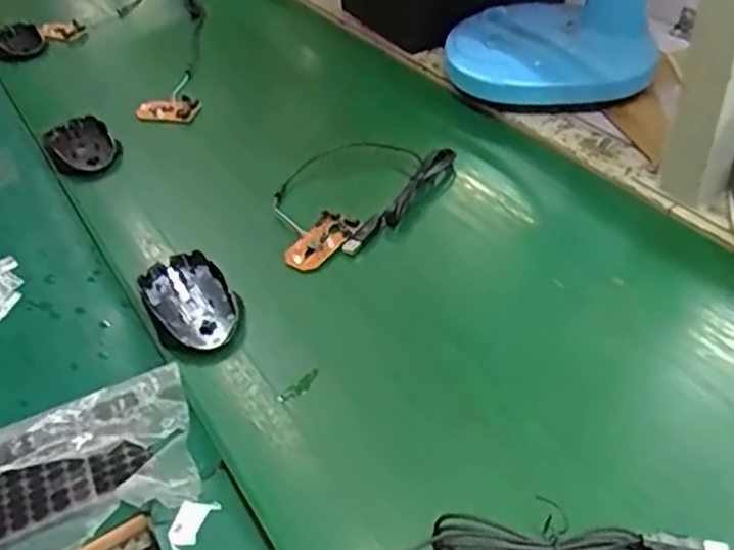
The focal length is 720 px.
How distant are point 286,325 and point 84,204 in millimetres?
283

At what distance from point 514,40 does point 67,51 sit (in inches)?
24.24

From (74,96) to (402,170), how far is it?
45.3 centimetres

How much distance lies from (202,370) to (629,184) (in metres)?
0.387

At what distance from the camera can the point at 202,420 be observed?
46.9cm

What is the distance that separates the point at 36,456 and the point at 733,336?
460mm

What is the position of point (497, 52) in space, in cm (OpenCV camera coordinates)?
(13.3, -22.7, 73.9)

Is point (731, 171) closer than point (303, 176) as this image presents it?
Yes

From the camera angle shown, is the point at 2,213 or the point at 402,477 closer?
the point at 402,477

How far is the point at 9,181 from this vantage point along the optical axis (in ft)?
2.412

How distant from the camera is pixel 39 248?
2.126ft

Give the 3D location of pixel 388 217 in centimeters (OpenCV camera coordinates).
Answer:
(1.9, -4.9, 61.7)

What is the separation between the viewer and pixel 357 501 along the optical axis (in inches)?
18.57

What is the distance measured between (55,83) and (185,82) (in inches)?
7.08

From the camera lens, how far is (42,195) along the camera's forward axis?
2.320ft

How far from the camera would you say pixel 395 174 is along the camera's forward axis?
70.3 cm

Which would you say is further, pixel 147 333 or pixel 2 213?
pixel 2 213

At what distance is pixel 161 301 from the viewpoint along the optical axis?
579mm

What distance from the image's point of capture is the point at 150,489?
0.435m

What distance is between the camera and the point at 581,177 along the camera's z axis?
2.709ft

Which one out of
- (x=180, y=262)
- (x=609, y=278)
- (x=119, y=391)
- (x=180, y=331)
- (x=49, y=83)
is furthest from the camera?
(x=49, y=83)

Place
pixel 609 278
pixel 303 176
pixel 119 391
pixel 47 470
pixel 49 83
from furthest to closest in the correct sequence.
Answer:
pixel 49 83, pixel 609 278, pixel 303 176, pixel 119 391, pixel 47 470

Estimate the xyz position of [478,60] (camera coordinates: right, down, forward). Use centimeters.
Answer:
(11.6, -22.2, 74.8)
